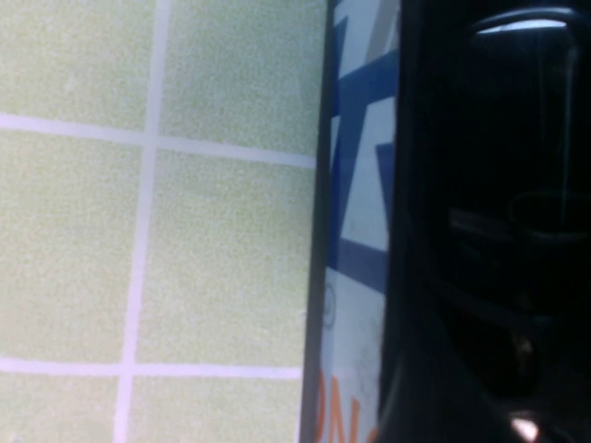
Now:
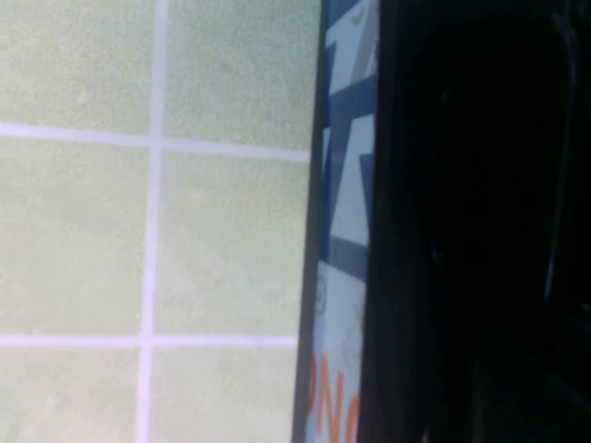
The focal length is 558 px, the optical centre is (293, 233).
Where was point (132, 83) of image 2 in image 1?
[127, 71]
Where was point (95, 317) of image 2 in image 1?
[69, 337]
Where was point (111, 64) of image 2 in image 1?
[104, 48]
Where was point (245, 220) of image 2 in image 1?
[247, 232]
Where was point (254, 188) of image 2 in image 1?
[259, 197]
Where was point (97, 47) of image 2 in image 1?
[89, 29]
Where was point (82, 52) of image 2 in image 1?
[72, 33]
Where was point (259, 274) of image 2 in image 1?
[261, 295]
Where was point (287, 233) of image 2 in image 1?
[295, 249]
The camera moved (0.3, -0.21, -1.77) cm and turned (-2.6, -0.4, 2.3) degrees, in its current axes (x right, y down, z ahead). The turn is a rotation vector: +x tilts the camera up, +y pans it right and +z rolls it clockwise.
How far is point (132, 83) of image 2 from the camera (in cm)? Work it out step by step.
Same point in image 1: (127, 71)
Lens distortion: small
Without the rotation = (127, 71) rotated by (2.6, 0.4, -2.3) degrees = (122, 50)
Shift in y = 50 − 83 = -33 px
Pixels from centre = 50 − 233 = -183 px
Depth = (focal length × move down − pixels from centre × move ahead) / shift = (558 × (-0.21) − (-183) × (-1.77)) / (-33) = (-117.18 − 323.91) / (-33) = -441.09 / (-33) = 13.4 cm
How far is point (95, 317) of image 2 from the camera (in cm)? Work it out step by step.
Same point in image 1: (69, 337)
Lens distortion: small
Without the rotation = (69, 337) rotated by (2.6, 0.4, -2.3) degrees = (79, 319)
Shift in x = 79 − 95 = -16 px
Pixels from centre = 79 − 293 = -214 px
Depth = (focal length × move right − pixels from centre × move ahead) / shift = (558 × 0.3 − (-214) × (-1.77)) / (-16) = (167.4 − 378.78) / (-16) = -211.38 / (-16) = 13.2 cm
